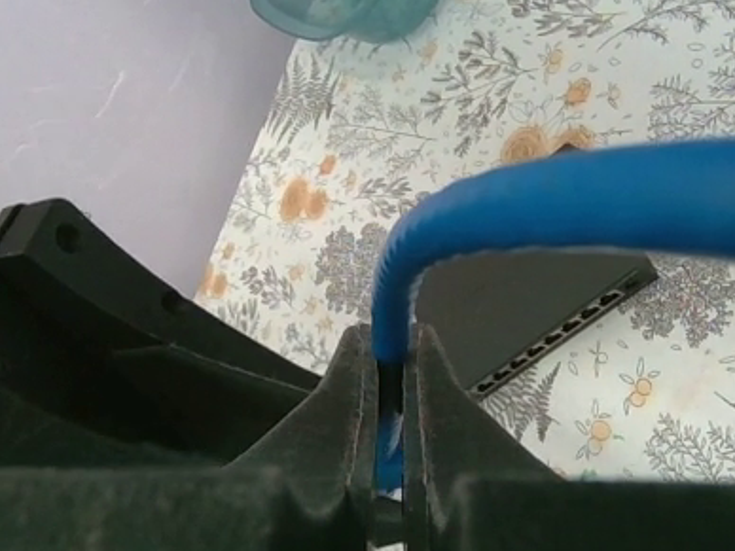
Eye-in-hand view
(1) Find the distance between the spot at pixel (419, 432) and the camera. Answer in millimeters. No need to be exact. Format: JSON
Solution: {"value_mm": 92}
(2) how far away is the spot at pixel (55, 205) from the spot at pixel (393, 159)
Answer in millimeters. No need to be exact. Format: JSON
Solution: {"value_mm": 452}
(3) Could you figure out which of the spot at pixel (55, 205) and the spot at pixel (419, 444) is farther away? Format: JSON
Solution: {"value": "spot at pixel (55, 205)"}
